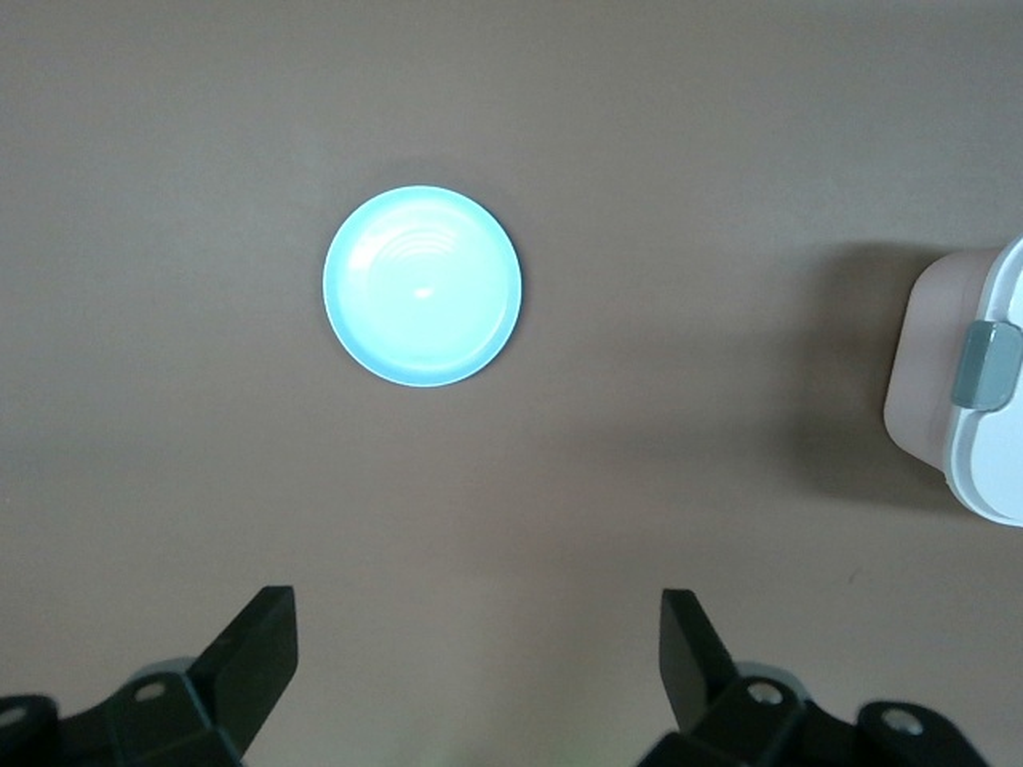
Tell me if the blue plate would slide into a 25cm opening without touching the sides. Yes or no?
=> yes
